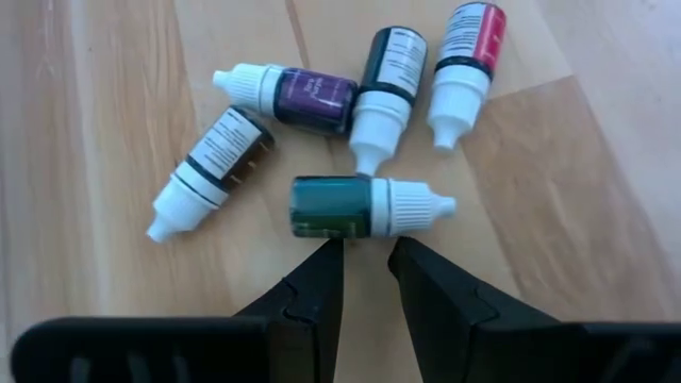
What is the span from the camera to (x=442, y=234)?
0.365ft

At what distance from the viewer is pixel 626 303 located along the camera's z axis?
0.104m

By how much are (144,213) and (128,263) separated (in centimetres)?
1.8

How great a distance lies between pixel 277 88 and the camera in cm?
10.6

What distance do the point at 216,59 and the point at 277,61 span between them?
2.3 cm

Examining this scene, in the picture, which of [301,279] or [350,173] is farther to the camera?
[350,173]

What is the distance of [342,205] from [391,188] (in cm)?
1.5

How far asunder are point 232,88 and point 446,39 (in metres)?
0.070

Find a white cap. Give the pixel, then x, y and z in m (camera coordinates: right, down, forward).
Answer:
(410, 206), at (0.019, 0.003, 0.098)

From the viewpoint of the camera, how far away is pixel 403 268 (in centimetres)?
9.6

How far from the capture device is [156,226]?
105mm

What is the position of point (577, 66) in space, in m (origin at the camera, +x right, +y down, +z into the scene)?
(0.082, -0.045, 0.119)

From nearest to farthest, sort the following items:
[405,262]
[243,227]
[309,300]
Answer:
[309,300]
[405,262]
[243,227]

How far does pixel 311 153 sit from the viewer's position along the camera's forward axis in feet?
0.389

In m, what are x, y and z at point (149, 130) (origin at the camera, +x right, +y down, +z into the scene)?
(-0.070, -0.023, 0.124)

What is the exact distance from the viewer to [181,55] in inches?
5.08

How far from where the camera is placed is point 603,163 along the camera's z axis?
0.368ft

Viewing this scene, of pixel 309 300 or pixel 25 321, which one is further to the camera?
pixel 25 321
